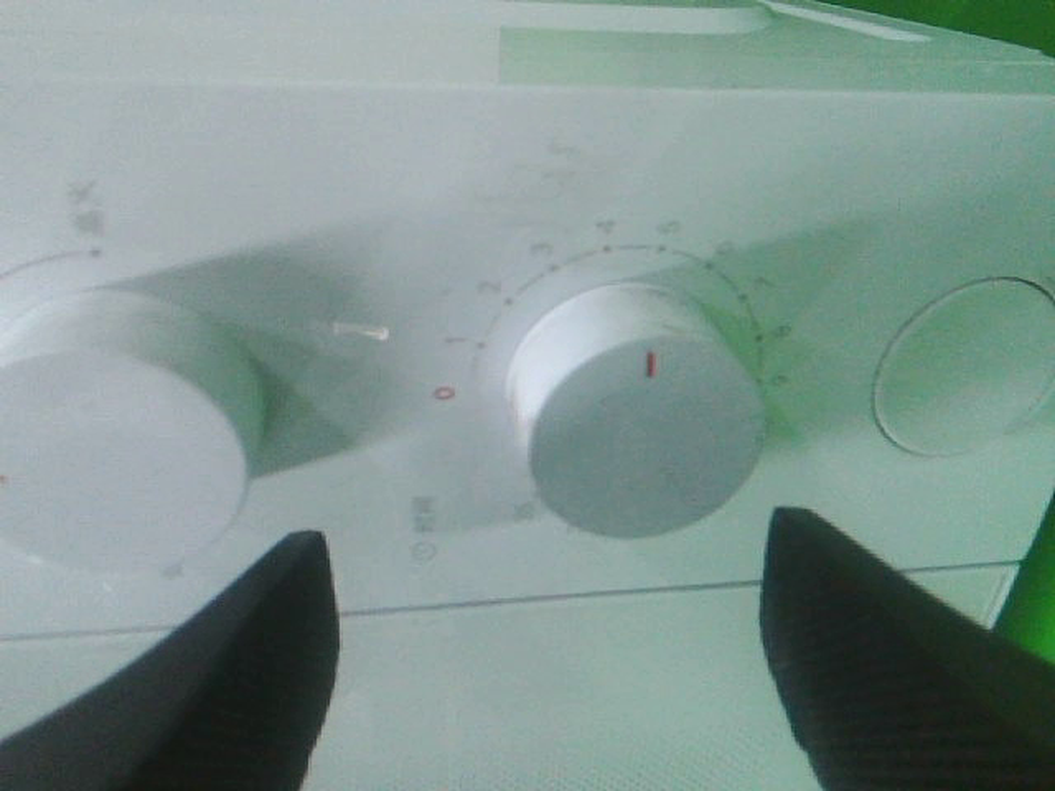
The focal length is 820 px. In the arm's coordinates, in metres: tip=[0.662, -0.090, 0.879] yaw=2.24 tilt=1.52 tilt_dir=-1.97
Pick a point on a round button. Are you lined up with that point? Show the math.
Round button: pixel (965, 365)
Where the gripper would land if lowered vertically: (529, 577)
Error right in the picture ≈ 0.016 m
Error up in the picture ≈ 0.035 m
Picture right, in the arm's axes = (cos(yaw), sin(yaw)) = (cos(2.24), sin(2.24)) = (-0.620, 0.784)
Picture up, in the arm's axes = (-sin(yaw), cos(yaw)) = (-0.784, -0.620)
Move = error right × picture right + error up × picture up = 0.016 × (-0.620, 0.784) + 0.035 × (-0.784, -0.620) = (-0.037, -0.009) m
Target = tip + move = (0.662, -0.090) + (-0.037, -0.009) = (0.625, -0.099) m
Distance to move = √((-0.037)² + (-0.009)²) = 0.038 m
Lined up (within 0.02 m)? 0.038 ≥ 0.02, so no
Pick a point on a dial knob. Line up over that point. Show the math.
Dial knob: pixel (635, 411)
Where the gripper would land if lowered vertically: (529, 577)
Error right in the picture ≈ 0.019 m
Error up in the picture ≈ 0.018 m
Picture right, in the arm's axes = (cos(yaw), sin(yaw)) = (cos(2.24), sin(2.24)) = (-0.620, 0.784)
Picture up, in the arm's axes = (-sin(yaw), cos(yaw)) = (-0.784, -0.620)
Move = error right × picture right + error up × picture up = 0.019 × (-0.620, 0.784) + 0.018 × (-0.784, -0.620) = (-0.026, 0.004) m
Target = tip + move = (0.662, -0.090) + (-0.026, 0.004) = (0.636, -0.086) m
Distance to move = √((-0.026)² + 0.004²) = 0.026 m
Lined up before moving (within 0.02 m)? 0.026 ≥ 0.02, so no
